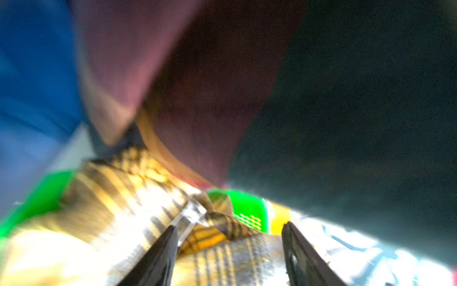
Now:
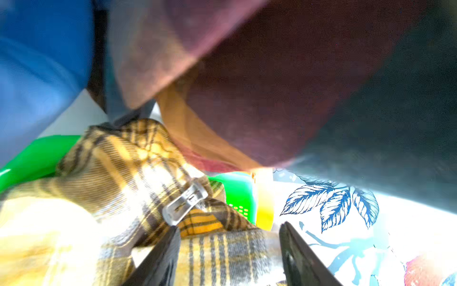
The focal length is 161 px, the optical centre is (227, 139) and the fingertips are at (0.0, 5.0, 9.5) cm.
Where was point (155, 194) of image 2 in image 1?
[155, 217]
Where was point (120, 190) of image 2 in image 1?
[115, 217]
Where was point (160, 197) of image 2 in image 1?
[160, 218]
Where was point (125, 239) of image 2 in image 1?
[127, 265]
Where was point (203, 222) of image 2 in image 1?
[206, 236]
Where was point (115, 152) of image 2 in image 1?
[108, 182]
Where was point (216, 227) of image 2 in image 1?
[220, 239]
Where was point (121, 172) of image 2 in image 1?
[115, 200]
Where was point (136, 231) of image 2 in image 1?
[138, 256]
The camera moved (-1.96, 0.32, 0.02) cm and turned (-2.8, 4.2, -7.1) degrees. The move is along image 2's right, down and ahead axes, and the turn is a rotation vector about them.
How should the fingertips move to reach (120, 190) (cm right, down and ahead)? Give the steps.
Same point in image 1: (115, 217)
Lens distortion: small
Corrected for the turn = (115, 217) rotated by (2.8, -4.2, 7.1) degrees = (90, 196)
Disparity in x = 90 - 120 = -30 px
Pixels from centre = 90 - 227 = -137 px
Depth = (focal length * move right - pixels from centre * move ahead) / disparity = (161 * (-1.96) - (-137) * 0.02) / (-30) = (-315.56 - (-2.74)) / (-30) = -312.82 / (-30) = 10.4 cm
Right of the camera ~ -7.0 cm
Down from the camera ~ 3.1 cm
Offset = (right, down, depth) - fingertips = (-7.0, 3.1, 10.4) - (0.0, 5.0, 9.5) = (-7.0, -1.9, 0.9) cm
Would the fingertips close on that exact spot? no
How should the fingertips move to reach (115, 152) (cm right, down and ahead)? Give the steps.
Same point in image 1: (108, 182)
Lens distortion: small
Corrected for the turn = (108, 182) rotated by (2.8, -4.2, 7.1) degrees = (86, 160)
Disparity in x = 86 - 115 = -29 px
Pixels from centre = 86 - 227 = -141 px
Depth = (focal length * move right - pixels from centre * move ahead) / disparity = (161 * (-1.96) - (-141) * 0.02) / (-29) = (-315.56 - (-2.82)) / (-29) = -312.74 / (-29) = 10.8 cm
Right of the camera = (x - centre x) * depth / focal length = (115 - 227) * 10.8 / 161 = -7.5 cm
Down from the camera = (y - centre y) * depth / focal length = (152 - 139) * 10.8 / 161 = 0.9 cm
Offset = (right, down, depth) - fingertips = (-7.5, 0.9, 10.8) - (0.0, 5.0, 9.5) = (-7.5, -4.1, 1.3) cm
Would the fingertips close on that exact spot? no
